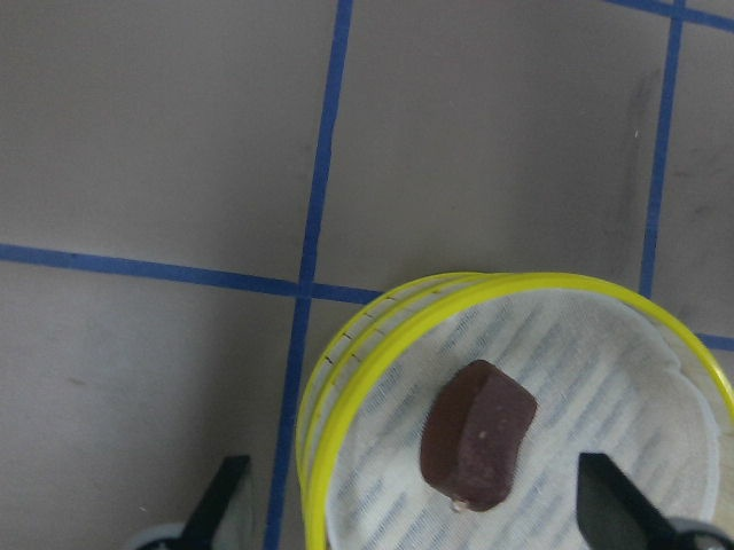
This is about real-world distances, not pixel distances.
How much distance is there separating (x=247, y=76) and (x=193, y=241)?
11.2 centimetres

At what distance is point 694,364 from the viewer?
0.877 feet

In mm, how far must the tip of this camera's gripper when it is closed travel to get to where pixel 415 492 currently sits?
127

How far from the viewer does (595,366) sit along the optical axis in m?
0.288

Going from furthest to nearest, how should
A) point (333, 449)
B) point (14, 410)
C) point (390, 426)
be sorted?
point (14, 410)
point (390, 426)
point (333, 449)

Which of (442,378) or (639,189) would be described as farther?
(639,189)

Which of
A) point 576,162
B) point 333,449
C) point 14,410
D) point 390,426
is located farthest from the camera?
point 576,162

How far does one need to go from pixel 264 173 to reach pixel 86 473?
21.8cm

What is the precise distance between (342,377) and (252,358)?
0.098 m

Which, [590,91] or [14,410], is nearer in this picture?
[14,410]

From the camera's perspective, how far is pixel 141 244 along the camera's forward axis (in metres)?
0.333

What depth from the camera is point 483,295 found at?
0.784 feet

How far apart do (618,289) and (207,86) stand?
27.1 centimetres

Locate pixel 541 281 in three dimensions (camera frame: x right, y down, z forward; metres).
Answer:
(0.079, 0.003, 0.247)

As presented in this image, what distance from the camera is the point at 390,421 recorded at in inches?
10.62

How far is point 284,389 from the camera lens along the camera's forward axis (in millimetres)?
347

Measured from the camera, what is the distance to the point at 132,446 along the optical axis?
332 mm

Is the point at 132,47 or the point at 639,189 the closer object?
the point at 132,47

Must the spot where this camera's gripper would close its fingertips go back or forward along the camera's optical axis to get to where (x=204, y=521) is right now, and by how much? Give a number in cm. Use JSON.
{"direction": "back", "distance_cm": 4.7}

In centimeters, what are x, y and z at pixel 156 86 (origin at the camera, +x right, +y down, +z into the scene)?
(-13.6, -11.8, 33.4)

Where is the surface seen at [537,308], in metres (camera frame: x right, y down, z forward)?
(0.087, 0.018, 0.280)

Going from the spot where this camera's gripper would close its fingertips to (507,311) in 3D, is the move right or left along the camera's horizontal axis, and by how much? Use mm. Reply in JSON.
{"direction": "right", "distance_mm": 59}

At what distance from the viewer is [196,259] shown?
0.338 meters

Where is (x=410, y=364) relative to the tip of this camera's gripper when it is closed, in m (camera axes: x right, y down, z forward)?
(0.008, -0.012, 0.110)

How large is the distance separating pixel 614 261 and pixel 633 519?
0.989ft

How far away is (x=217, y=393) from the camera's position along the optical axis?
340 mm

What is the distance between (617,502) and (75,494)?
32.6 centimetres
